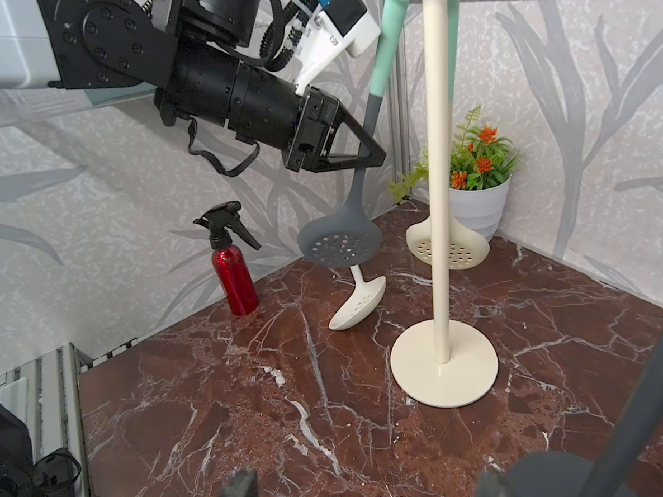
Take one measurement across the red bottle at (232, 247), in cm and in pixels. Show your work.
Actual span ≈ 17.3 cm
Edge pixels: (215, 206), (257, 305)
Span in the image = √((257 − 215)² + (305 − 206)²) = 108 px
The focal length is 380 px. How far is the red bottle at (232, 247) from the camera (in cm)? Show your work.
Depth = focal length × actual span / span in the image = 380 × 17.3 / 108 = 60.9 cm
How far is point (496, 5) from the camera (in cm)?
58.2
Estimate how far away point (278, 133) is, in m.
0.34
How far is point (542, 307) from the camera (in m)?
0.56
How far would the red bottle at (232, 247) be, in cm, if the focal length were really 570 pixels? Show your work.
Depth = focal length × actual span / span in the image = 570 × 17.3 / 108 = 91.3 cm
